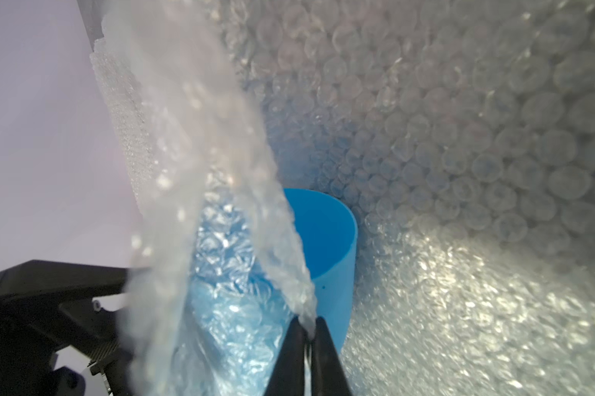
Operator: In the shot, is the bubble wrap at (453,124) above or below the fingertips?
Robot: above
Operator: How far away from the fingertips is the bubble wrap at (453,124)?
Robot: 0.092 meters
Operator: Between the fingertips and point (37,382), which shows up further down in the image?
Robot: point (37,382)
